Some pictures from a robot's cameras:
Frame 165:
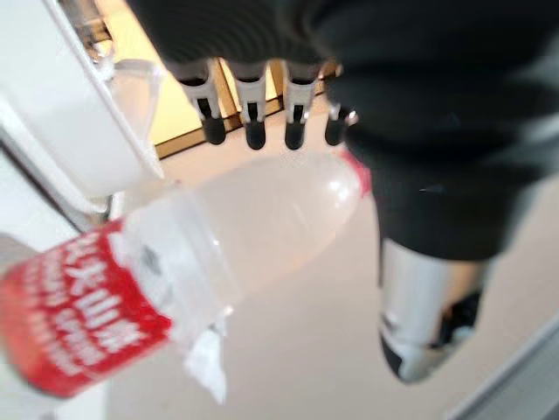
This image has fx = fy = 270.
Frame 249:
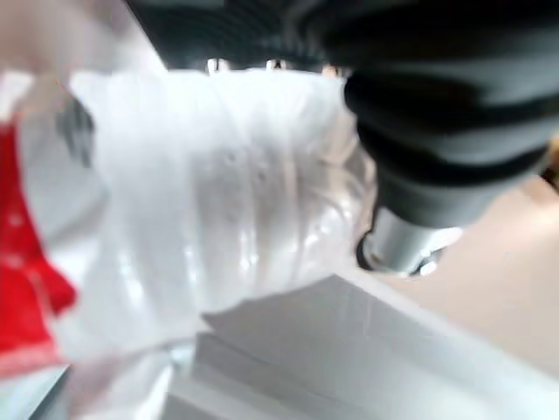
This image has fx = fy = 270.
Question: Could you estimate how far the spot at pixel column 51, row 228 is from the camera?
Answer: 10.6 centimeters

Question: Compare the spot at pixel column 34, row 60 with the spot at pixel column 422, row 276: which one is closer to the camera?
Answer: the spot at pixel column 34, row 60

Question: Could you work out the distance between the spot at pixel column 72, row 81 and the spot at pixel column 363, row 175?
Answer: 14.7 centimeters

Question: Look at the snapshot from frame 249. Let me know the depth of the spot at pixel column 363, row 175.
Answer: 14.0 centimeters

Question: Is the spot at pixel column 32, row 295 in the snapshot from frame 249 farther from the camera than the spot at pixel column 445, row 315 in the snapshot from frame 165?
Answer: yes

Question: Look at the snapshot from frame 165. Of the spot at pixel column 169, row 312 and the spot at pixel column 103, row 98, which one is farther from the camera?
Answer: the spot at pixel column 103, row 98

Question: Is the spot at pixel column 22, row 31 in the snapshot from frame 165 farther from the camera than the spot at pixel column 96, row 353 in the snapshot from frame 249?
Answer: yes

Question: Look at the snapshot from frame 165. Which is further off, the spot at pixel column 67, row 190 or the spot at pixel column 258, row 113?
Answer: the spot at pixel column 67, row 190

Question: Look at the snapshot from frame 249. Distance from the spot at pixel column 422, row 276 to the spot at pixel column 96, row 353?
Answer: 26.6 centimeters

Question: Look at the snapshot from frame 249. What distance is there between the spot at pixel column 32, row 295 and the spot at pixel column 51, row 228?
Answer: 3.1 centimeters

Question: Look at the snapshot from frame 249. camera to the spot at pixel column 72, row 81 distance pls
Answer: 12.8 centimeters

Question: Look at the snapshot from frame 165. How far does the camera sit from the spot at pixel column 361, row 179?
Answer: 15.7 centimeters

